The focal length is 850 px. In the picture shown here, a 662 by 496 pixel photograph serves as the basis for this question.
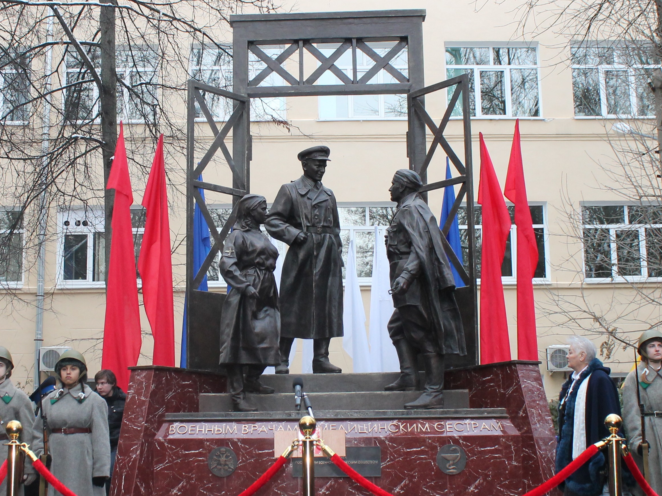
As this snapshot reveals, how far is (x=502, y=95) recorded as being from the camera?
18590 mm

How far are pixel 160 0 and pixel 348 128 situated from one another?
463cm

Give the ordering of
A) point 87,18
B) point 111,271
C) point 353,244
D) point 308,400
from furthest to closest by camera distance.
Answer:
point 353,244 > point 87,18 > point 111,271 > point 308,400

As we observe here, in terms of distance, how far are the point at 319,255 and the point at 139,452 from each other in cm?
301

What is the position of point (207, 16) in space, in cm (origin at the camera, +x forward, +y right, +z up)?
(1811, -261, 492)

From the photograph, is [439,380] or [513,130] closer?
[439,380]

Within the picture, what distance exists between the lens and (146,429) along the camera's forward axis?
7072 mm

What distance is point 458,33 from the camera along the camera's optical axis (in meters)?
18.3

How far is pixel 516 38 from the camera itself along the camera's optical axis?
1818 centimetres

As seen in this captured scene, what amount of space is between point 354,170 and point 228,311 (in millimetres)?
10095

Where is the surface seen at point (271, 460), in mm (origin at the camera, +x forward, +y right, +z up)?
(6971, -483, -1734)

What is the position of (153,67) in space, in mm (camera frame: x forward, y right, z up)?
(13130, -2725, 2779)

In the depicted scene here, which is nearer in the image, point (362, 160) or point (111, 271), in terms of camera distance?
point (111, 271)

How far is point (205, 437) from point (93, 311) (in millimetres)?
11006

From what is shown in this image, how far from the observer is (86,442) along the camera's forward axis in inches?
274

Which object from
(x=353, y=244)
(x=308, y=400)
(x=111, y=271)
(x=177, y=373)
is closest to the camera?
(x=308, y=400)

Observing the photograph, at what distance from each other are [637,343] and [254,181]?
11.5 metres

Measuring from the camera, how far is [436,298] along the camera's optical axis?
7983 mm

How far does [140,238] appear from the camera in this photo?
16665 millimetres

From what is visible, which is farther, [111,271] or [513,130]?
[513,130]

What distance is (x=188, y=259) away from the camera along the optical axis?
8.55 meters

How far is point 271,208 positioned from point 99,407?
9.30ft

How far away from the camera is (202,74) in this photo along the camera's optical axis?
14.7 meters
